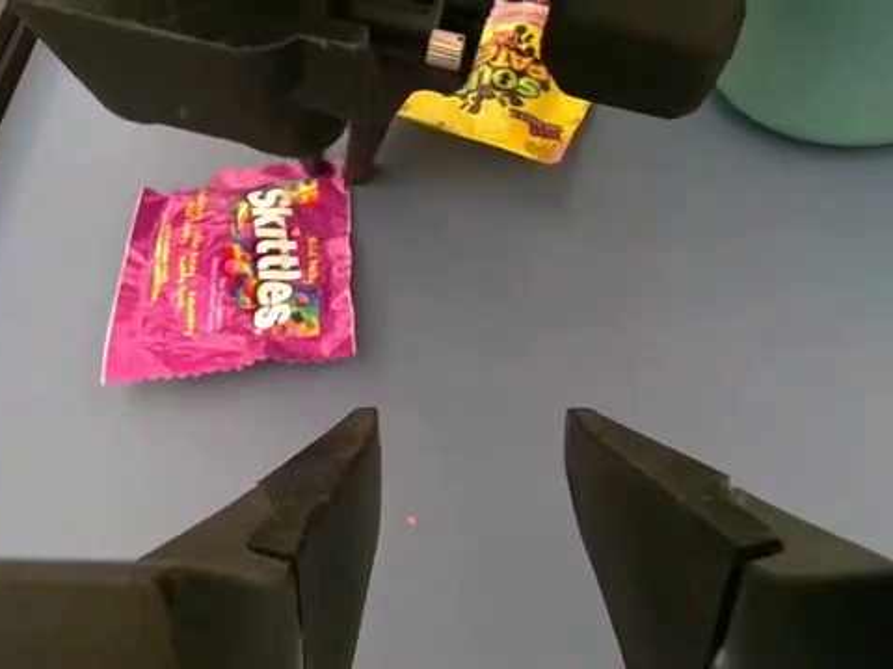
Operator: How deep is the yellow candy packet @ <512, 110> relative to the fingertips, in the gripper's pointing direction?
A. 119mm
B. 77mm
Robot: A
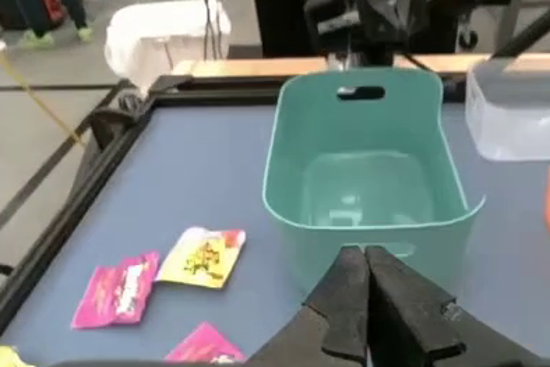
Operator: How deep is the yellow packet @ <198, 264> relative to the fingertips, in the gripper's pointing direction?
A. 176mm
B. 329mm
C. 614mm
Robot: B
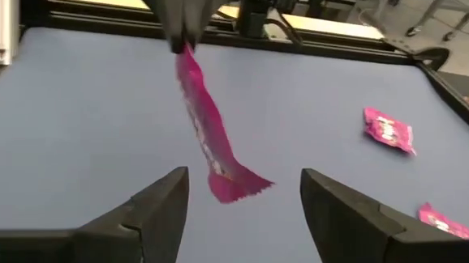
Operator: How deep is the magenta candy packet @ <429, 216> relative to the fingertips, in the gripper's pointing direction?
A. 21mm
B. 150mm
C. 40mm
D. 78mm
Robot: B
